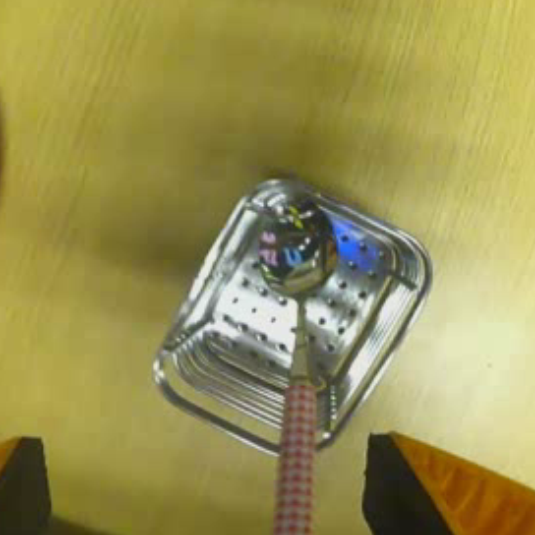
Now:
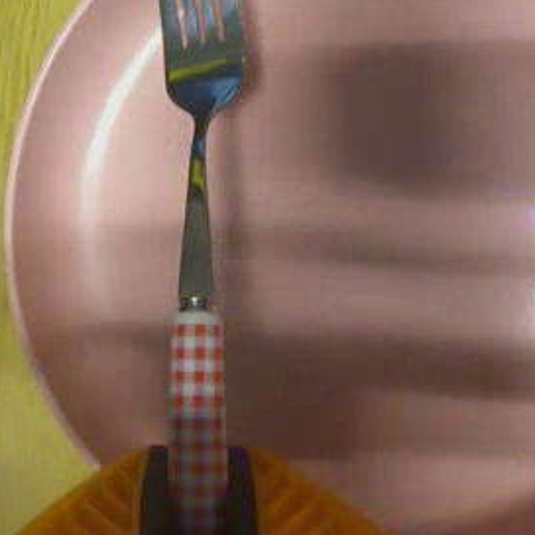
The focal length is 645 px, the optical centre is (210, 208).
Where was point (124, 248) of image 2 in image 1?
out of view
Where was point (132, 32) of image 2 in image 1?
out of view
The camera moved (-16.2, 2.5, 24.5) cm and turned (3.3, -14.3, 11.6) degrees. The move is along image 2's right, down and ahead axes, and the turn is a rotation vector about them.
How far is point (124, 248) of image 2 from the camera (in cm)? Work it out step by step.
Same point in image 1: out of view, so can't triangulate
Depth ≈ 20.1 cm
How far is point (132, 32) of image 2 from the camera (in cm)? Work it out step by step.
Same point in image 1: out of view, so can't triangulate
Depth ≈ 18.8 cm
